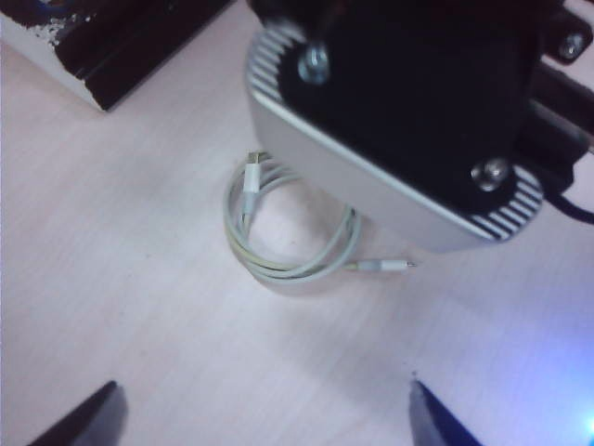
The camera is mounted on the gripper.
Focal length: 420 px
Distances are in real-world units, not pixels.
As the crow flies, pixel <332, 390> to pixel <494, 402> is 8 cm.
From the lens, pixel <446, 426> is about 8 cm away.
Of pixel <332, 390> and pixel <457, 237>, the camera is closer to pixel <457, 237>.
As the crow flies, pixel <252, 277> to pixel <457, 237> is 15 cm.
Of the two, pixel <71, 143> and pixel <494, 402>, the farther is pixel <71, 143>.
Between pixel <252, 277> and pixel <166, 41>, the one that lies farther from the camera is pixel <166, 41>.
